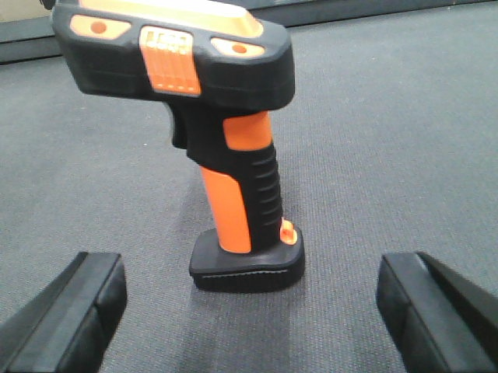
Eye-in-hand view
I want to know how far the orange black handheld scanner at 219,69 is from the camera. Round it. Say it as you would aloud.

seventeen centimetres

